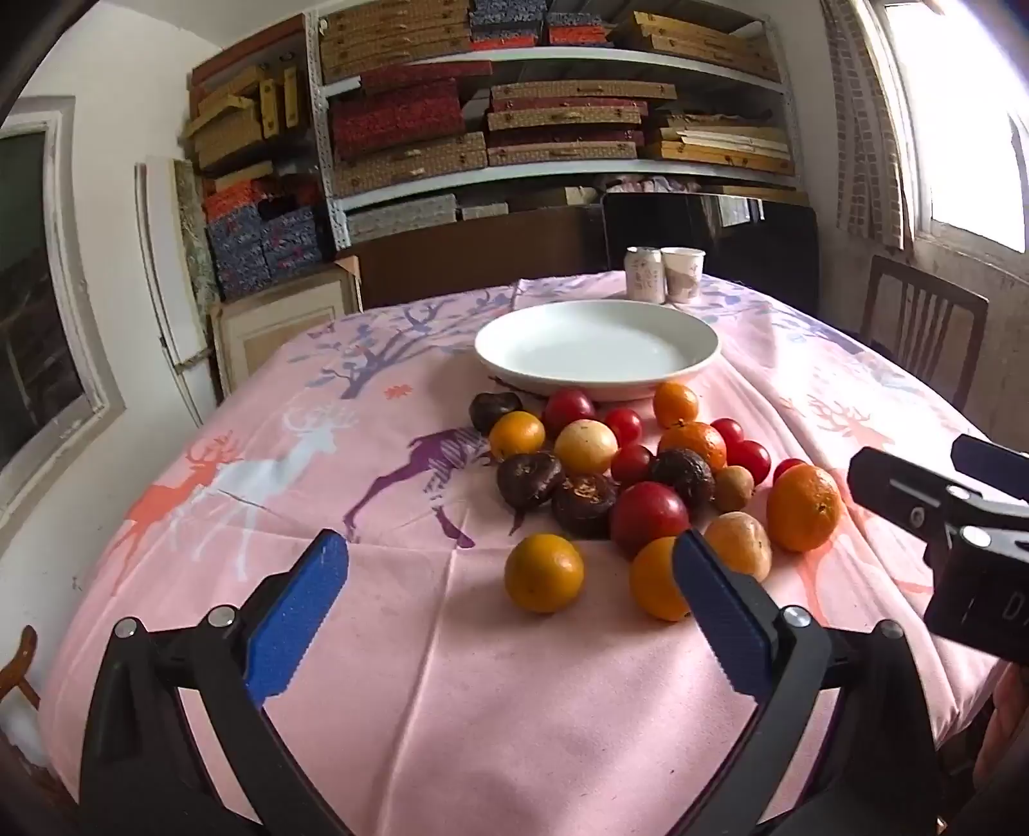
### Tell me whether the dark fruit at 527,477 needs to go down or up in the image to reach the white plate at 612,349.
up

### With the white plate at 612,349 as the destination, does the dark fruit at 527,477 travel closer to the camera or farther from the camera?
farther

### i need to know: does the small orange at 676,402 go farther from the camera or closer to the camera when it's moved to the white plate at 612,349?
farther

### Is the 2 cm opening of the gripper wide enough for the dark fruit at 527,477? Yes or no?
no

